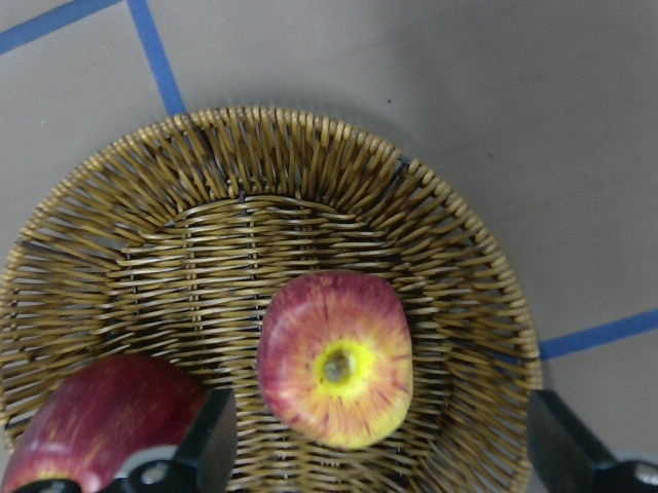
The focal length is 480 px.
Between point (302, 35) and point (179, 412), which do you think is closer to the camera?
point (179, 412)

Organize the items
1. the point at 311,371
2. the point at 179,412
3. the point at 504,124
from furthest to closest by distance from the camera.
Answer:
1. the point at 504,124
2. the point at 179,412
3. the point at 311,371

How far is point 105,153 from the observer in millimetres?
203

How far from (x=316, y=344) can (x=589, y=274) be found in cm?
14.5

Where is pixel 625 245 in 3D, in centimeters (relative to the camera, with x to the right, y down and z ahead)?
(14.2, -0.1, 23.1)

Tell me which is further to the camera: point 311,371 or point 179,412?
point 179,412

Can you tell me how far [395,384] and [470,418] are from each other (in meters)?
0.069

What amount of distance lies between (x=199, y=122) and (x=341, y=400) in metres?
0.125

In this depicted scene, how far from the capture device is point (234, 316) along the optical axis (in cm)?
24.0

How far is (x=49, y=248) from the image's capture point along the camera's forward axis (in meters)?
0.223

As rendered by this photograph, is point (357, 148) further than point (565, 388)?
No

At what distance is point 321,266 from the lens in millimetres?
235

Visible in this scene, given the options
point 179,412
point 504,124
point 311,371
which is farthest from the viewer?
point 504,124

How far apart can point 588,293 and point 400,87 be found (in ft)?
0.448

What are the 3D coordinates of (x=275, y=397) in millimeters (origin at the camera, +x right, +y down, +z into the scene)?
(-22, 57, 183)

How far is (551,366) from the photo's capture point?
0.240 metres

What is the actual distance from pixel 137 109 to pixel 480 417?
0.736 ft

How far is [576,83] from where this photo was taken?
0.734 feet

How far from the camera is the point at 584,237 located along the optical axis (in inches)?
9.12

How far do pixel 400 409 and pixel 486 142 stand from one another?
0.131 metres

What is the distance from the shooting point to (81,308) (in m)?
0.240

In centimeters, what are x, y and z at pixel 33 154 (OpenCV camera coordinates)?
(-15.4, -4.8, 24.5)

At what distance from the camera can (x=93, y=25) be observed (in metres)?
0.236
